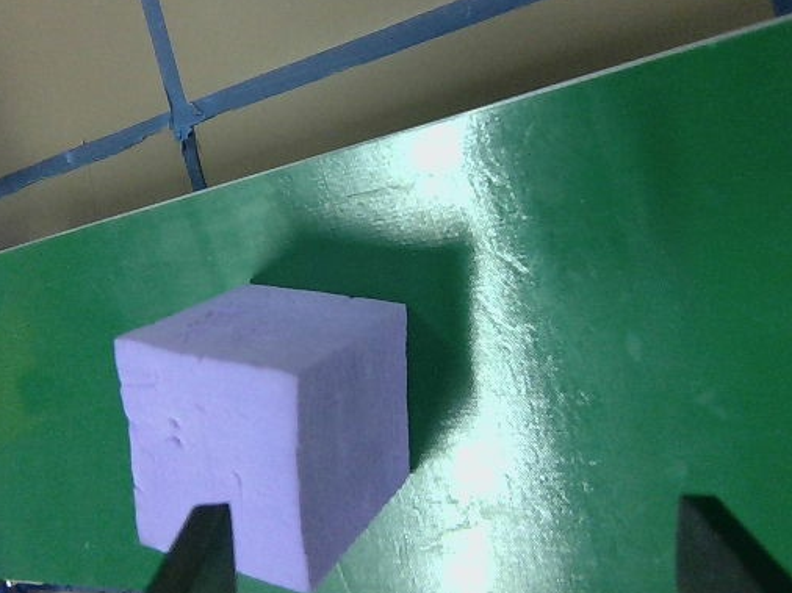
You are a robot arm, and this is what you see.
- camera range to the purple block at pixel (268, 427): 17.7 centimeters
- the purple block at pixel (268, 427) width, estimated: 8.0 centimeters
